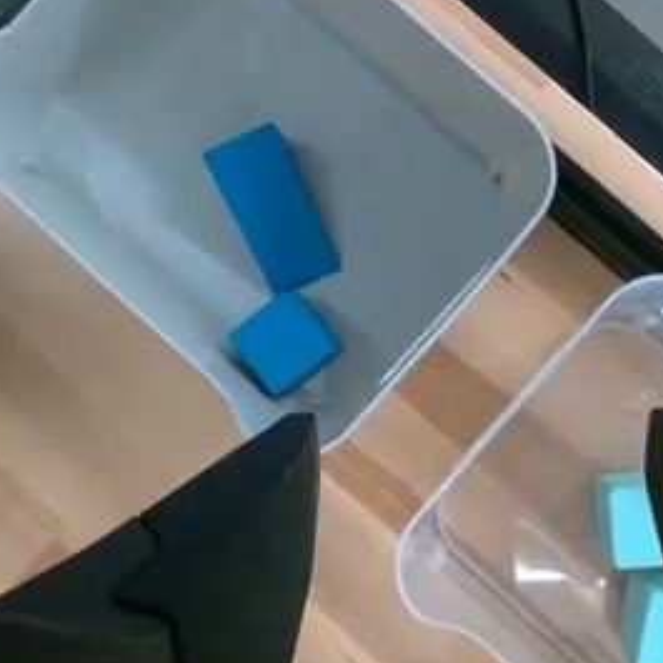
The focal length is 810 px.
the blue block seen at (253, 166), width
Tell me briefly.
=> About 30 mm across.
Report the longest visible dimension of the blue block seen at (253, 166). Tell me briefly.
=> It's about 64 mm long.
